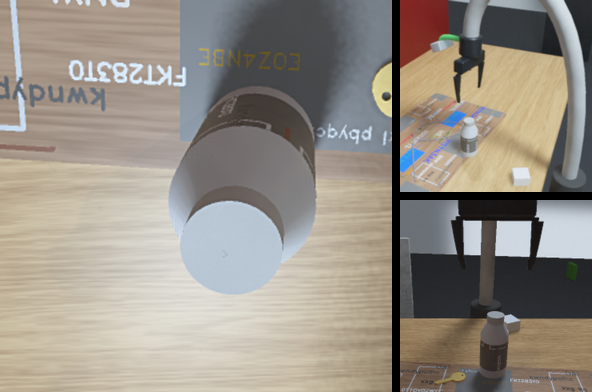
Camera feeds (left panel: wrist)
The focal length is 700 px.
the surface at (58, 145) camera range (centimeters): 32.3
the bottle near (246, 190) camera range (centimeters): 20.8
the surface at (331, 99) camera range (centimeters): 29.6
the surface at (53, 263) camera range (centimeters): 34.5
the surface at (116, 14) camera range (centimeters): 29.8
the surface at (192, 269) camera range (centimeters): 20.8
